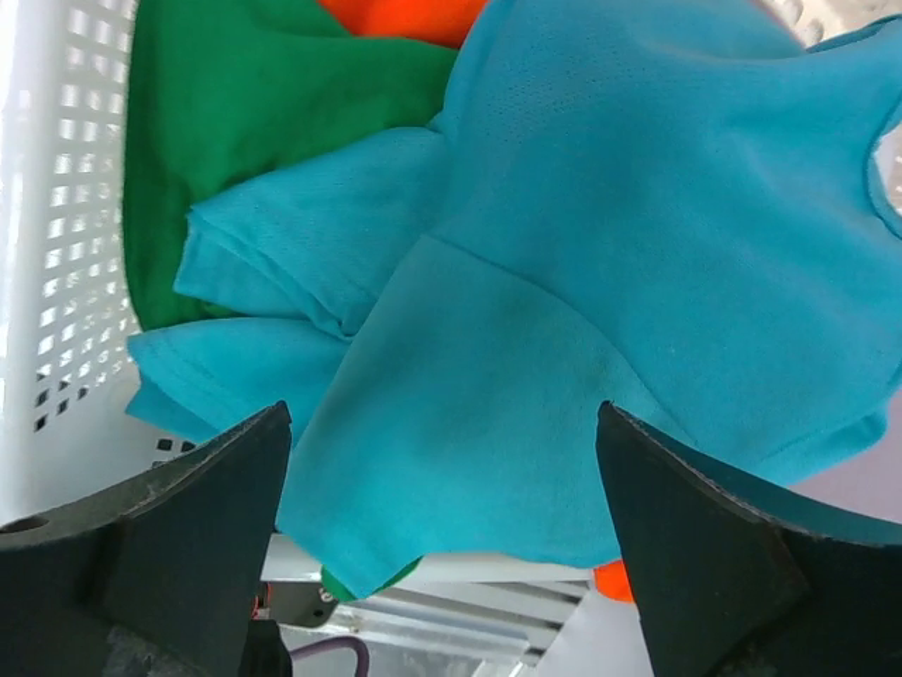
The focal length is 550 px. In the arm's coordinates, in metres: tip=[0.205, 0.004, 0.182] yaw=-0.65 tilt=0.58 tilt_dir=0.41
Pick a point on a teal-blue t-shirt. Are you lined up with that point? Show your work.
Teal-blue t-shirt: pixel (592, 282)
Spot straight below the gripper: (414, 374)
Offset right in the picture: about 0.057 m
Offset up in the picture: about 0.027 m
Picture right, in the arm's axes = (cos(yaw), sin(yaw)) = (cos(-0.65), sin(-0.65)) = (0.796, -0.605)
Picture up, in the arm's axes = (-sin(yaw), cos(yaw)) = (0.605, 0.796)
Move = offset right * picture right + offset up * picture up = 0.057 * (0.796, -0.605) + 0.027 * (0.605, 0.796) = (0.062, -0.013) m
Target = tip + move = (0.205, 0.004) + (0.062, -0.013) = (0.267, -0.009) m
Distance to move = sqrt(0.062^2 + (-0.013)^2) = 0.063 m
Lined up (within 0.02 m)? 0.063 >= 0.02, so no
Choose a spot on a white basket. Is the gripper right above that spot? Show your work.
White basket: pixel (71, 212)
Spot straight below the gripper: (414, 374)
Offset right in the picture: about -0.099 m
Offset up in the picture: about 0.048 m
Picture right, in the arm's axes = (cos(yaw), sin(yaw)) = (cos(-0.65), sin(-0.65)) = (0.796, -0.605)
Picture up, in the arm's axes = (-sin(yaw), cos(yaw)) = (0.605, 0.796)
Move = offset right * picture right + offset up * picture up = -0.099 * (0.796, -0.605) + 0.048 * (0.605, 0.796) = (-0.050, 0.098) m
Target = tip + move = (0.205, 0.004) + (-0.050, 0.098) = (0.155, 0.102) m
Distance to move = sqrt((-0.050)^2 + 0.098^2) = 0.110 m
Lined up (within 0.02 m)? 0.110 >= 0.02, so no
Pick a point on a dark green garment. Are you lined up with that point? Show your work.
Dark green garment: pixel (268, 113)
Spot straight below the gripper: (414, 374)
Offset right in the picture: about -0.034 m
Offset up in the picture: about 0.078 m
Picture right, in the arm's axes = (cos(yaw), sin(yaw)) = (cos(-0.65), sin(-0.65)) = (0.796, -0.605)
Picture up, in the arm's axes = (-sin(yaw), cos(yaw)) = (0.605, 0.796)
Move = offset right * picture right + offset up * picture up = -0.034 * (0.796, -0.605) + 0.078 * (0.605, 0.796) = (0.020, 0.083) m
Target = tip + move = (0.205, 0.004) + (0.020, 0.083) = (0.225, 0.087) m
Distance to move = sqrt(0.020^2 + 0.083^2) = 0.085 m
Lined up (within 0.02 m)? 0.085 >= 0.02, so no
